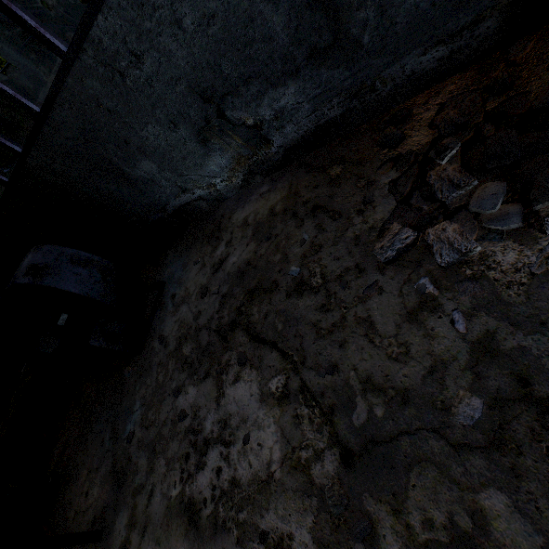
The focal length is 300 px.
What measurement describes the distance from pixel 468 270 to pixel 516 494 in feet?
4.40

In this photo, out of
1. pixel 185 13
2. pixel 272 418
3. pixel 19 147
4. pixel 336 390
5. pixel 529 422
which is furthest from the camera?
pixel 19 147

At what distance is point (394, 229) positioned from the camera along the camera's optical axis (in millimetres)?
2593

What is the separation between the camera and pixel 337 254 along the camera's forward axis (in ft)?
10.0

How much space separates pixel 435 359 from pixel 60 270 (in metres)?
4.90

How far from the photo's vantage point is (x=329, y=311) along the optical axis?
282 cm

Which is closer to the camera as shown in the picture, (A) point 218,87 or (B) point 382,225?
(B) point 382,225

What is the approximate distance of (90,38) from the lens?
331 centimetres

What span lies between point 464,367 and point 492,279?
2.11 ft

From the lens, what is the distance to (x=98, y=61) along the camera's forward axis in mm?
3523

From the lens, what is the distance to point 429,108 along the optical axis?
10.0ft

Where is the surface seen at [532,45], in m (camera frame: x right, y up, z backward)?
(2.27, 2.00, -2.55)

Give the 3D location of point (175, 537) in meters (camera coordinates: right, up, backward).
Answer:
(-0.97, -2.58, -2.93)

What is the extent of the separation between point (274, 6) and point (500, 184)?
254cm

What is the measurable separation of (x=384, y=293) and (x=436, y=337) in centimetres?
56

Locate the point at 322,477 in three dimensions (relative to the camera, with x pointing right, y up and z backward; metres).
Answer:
(0.37, -1.53, -2.22)

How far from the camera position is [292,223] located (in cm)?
380

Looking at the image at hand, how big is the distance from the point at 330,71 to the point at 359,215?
159 cm

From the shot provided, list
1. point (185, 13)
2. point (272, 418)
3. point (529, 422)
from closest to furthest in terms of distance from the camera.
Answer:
point (529, 422)
point (272, 418)
point (185, 13)

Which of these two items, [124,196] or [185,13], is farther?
[124,196]

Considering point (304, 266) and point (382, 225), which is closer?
point (382, 225)

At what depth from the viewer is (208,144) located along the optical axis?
14.3 feet

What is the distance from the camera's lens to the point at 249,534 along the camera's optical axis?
2.42 metres
